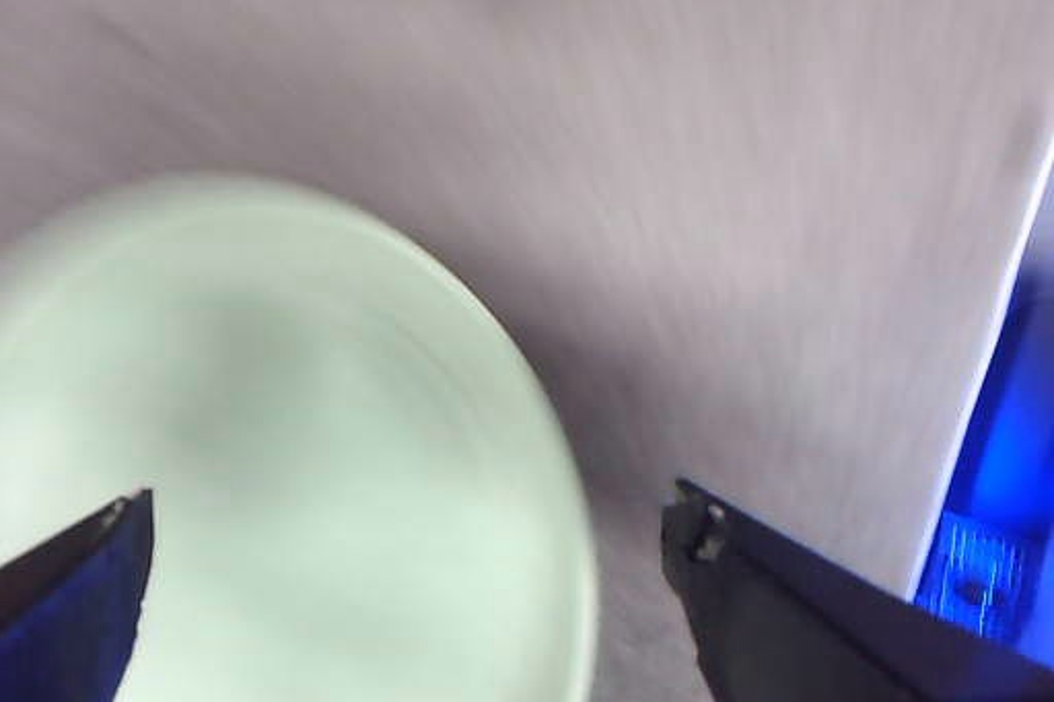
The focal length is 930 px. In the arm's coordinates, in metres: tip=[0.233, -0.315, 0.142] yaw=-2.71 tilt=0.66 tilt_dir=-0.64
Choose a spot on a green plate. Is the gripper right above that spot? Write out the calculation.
Green plate: at (369, 622)
Spot straight below the gripper: (586, 519)
Offset right in the picture: about -0.063 m
Offset up in the picture: about -0.028 m
Picture right, in the arm's axes = (cos(yaw), sin(yaw)) = (cos(-2.71), sin(-2.71)) = (-0.908, -0.418)
Picture up, in the arm's axes = (-sin(yaw), cos(yaw)) = (0.418, -0.908)
Move = offset right * picture right + offset up * picture up = -0.063 * (-0.908, -0.418) + (-0.028) * (0.418, -0.908) = (0.046, 0.052) m
Goal = tip + move = (0.233, -0.315) + (0.046, 0.052) = (0.279, -0.263) m
Distance to move = sqrt(0.046^2 + 0.052^2) = 0.069 m
Lined up (within 0.02 m)? 0.069 >= 0.02, so no
